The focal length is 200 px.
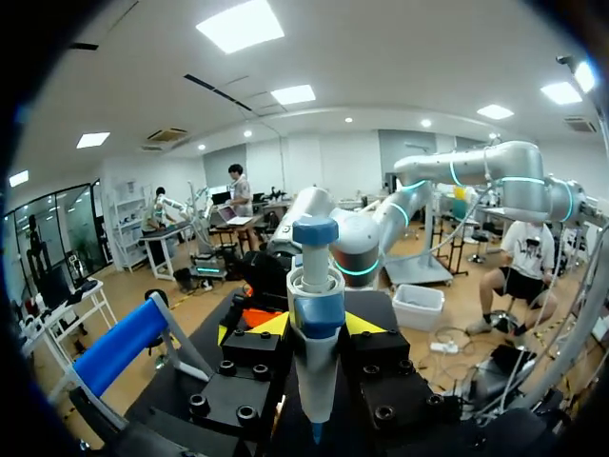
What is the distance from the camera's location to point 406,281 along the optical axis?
204.9 centimetres

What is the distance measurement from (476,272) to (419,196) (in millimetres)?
2558

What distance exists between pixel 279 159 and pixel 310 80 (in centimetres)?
321.8

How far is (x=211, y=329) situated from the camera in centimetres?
59.2

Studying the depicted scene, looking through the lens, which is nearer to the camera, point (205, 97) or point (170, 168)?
point (205, 97)

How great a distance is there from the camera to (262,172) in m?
5.40

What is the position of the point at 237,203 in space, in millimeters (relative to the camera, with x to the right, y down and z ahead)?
(-1144, -518, 2843)

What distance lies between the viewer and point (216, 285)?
2464 mm

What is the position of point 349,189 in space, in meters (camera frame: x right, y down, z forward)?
(0.938, -1.260, 5.157)

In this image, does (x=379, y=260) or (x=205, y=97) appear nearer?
(x=379, y=260)

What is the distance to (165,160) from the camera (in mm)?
4063

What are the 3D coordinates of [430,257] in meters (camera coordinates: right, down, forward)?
(1.498, 0.252, 2.288)

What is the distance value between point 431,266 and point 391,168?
348.2 centimetres

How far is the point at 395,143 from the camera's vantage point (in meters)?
4.69

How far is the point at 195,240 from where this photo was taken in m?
4.71

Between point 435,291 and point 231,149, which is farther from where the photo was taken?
point 231,149

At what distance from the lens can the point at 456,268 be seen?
2295mm

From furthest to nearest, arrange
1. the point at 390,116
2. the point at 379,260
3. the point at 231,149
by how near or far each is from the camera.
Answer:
the point at 231,149, the point at 390,116, the point at 379,260

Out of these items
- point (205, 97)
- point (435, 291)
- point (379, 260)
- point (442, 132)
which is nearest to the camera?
point (379, 260)

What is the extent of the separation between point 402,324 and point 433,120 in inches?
166.37

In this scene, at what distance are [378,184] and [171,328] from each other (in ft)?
17.69

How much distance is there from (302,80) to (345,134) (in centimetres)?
286.4

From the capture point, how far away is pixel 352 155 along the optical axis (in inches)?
193.24
